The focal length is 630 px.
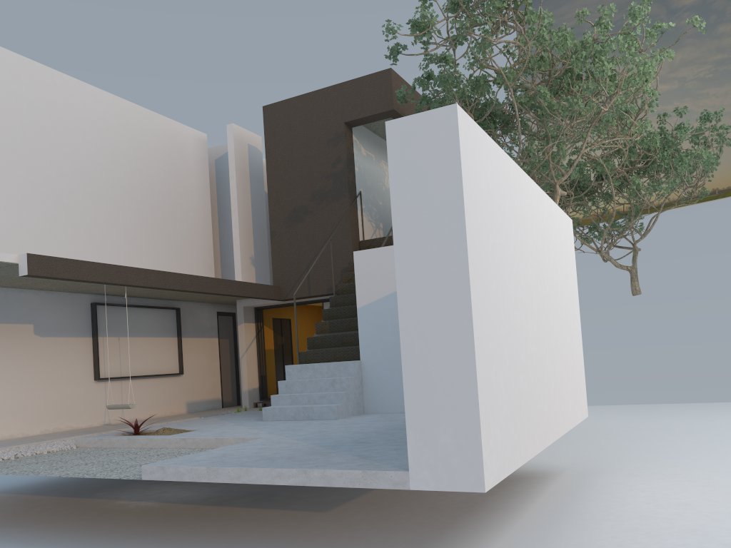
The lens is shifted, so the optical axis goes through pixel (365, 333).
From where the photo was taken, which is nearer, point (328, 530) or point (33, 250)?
point (328, 530)

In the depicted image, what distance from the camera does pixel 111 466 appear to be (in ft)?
19.4

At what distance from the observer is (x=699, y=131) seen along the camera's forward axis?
45.0 feet

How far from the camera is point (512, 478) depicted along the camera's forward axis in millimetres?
7315

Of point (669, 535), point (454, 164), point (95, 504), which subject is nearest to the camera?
point (454, 164)

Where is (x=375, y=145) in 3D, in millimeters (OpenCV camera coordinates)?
(204, -3699, 12420)

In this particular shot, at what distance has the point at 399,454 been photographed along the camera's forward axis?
4.72m

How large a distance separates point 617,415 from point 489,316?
1022cm

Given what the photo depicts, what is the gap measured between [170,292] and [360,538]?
704cm

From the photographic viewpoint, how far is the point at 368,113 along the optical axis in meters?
11.1

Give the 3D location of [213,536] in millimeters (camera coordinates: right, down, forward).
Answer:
(-1353, 1807, 5597)

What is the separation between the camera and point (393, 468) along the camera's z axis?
4122mm

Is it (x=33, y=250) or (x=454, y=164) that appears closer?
(x=454, y=164)

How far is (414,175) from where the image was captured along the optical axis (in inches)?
156

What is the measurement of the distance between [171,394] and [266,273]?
3.30 m

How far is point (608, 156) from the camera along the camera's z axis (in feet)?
46.6

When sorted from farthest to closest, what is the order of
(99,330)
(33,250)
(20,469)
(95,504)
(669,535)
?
(99,330) → (33,250) → (95,504) → (20,469) → (669,535)

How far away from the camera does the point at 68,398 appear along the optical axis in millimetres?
9924

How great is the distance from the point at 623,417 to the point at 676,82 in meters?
12.0

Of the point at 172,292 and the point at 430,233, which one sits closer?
the point at 430,233

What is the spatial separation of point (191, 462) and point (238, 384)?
875 centimetres

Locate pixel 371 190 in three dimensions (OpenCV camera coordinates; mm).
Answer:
(116, -2751, 12088)

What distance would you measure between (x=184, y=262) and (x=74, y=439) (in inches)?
190
